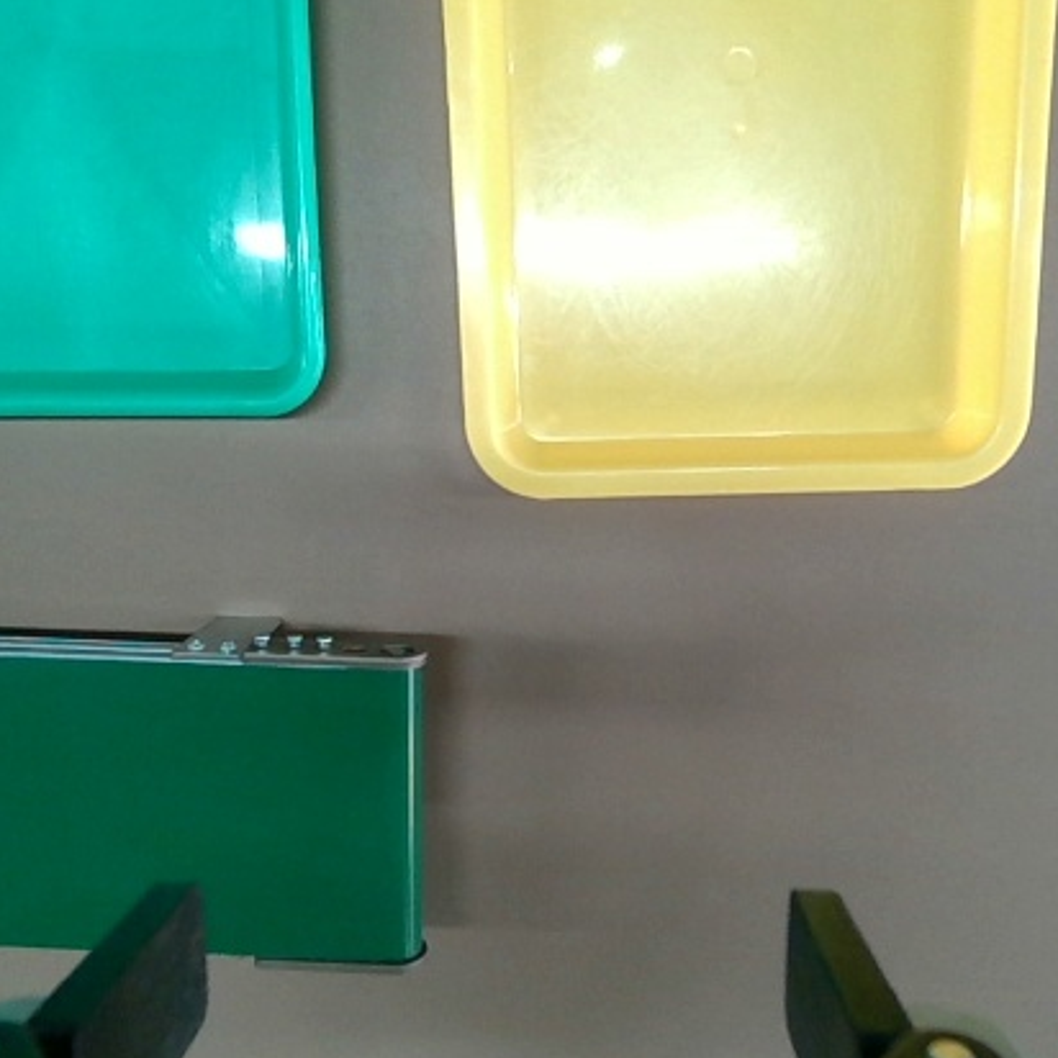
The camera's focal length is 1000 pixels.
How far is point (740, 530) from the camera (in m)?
0.501
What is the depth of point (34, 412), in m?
0.481
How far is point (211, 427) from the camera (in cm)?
49.6
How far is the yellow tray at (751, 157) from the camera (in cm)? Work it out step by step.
Physical size ≈ 26.4 cm
Opposite edges: (458, 215), (1041, 215)
Size in pixels = 1041 - 458 = 583 px
Depth = focal length * physical size / size in pixels = 1000 * 26.4 / 583 = 45.3 cm
